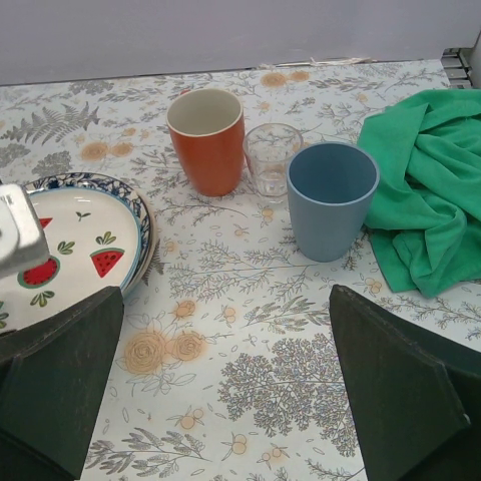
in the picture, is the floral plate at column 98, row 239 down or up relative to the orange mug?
Down.

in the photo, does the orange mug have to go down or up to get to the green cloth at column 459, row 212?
Down.

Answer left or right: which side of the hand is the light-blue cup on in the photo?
Right.

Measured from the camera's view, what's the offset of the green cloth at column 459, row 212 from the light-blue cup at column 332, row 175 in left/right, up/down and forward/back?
Right 0.096 meters / down 0.039 meters / back 0.047 meters.

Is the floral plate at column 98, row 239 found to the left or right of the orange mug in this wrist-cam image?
Left.

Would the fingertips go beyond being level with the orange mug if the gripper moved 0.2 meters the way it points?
Nope.

